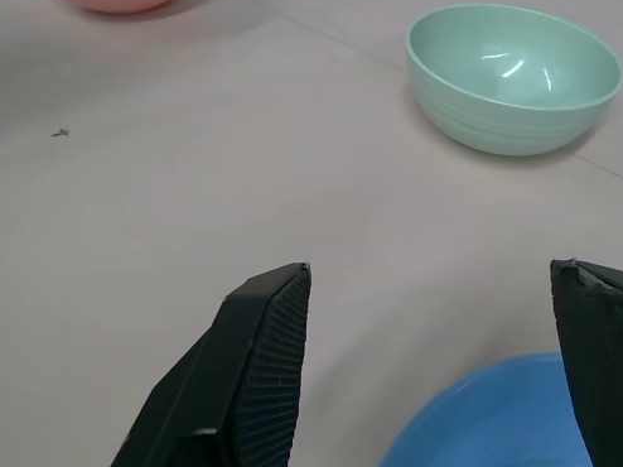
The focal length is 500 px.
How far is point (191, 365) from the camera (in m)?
0.065
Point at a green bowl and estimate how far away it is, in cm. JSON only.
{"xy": [512, 80], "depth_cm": 35.3}
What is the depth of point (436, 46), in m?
0.330
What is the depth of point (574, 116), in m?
0.274
